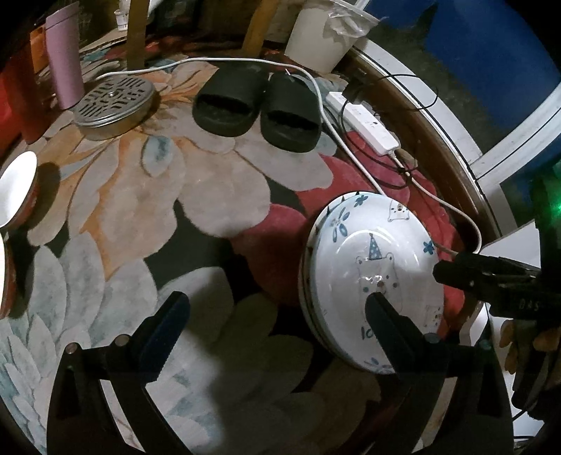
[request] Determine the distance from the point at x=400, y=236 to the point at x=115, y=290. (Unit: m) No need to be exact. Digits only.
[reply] 0.32
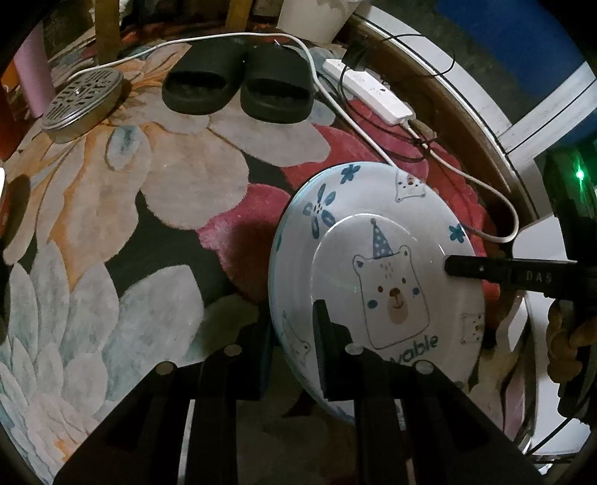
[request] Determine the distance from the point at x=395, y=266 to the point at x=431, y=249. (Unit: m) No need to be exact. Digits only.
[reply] 0.04
